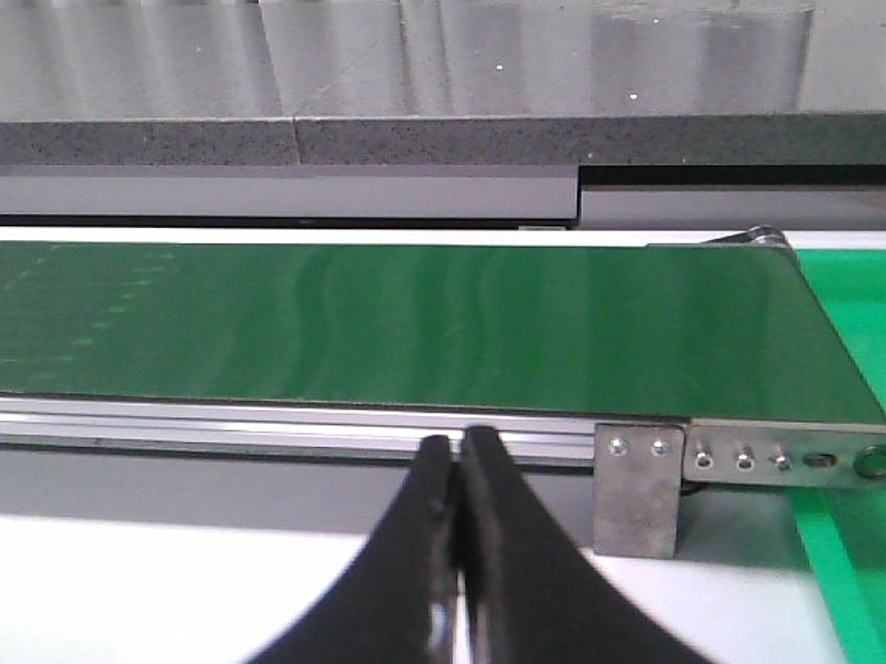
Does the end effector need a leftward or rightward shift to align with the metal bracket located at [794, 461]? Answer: right
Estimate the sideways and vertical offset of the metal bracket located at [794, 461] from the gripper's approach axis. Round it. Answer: right: 12 centimeters; down: 8 centimeters
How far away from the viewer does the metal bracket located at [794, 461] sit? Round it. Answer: approx. 27 centimeters
